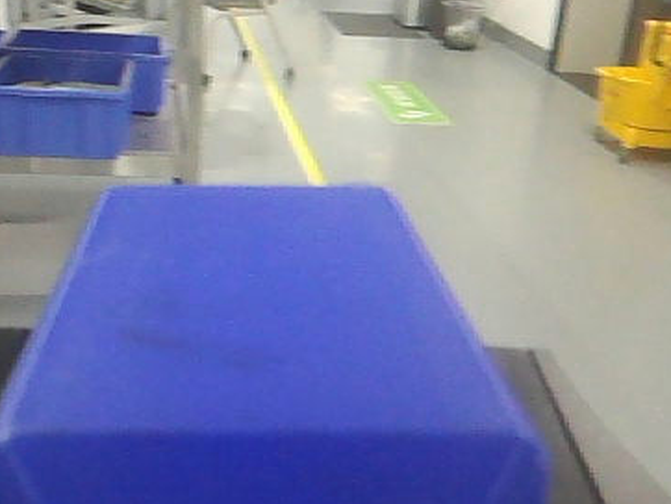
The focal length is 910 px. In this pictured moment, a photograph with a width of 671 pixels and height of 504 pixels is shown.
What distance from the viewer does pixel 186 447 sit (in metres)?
0.070

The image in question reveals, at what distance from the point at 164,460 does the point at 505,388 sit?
1.16 inches

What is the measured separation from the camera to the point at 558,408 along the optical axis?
10.2cm

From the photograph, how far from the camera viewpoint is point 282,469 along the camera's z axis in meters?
0.071

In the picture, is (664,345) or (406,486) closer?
(406,486)

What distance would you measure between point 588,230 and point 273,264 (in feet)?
9.908

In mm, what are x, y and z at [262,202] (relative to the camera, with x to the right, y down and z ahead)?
(-9, -6, 114)

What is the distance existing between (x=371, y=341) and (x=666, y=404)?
7.405ft

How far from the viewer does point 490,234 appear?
9.724 ft

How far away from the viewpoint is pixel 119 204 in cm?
11.1

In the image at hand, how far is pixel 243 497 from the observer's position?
70mm

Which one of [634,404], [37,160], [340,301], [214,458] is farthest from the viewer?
[634,404]

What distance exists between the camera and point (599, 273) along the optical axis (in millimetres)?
2731

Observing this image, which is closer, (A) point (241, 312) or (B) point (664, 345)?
(A) point (241, 312)

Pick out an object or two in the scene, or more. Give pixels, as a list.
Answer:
- yellow mop bucket [657,106]

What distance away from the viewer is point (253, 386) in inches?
3.04

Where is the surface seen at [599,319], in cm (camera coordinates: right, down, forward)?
(67.9, 17.2, 250.7)
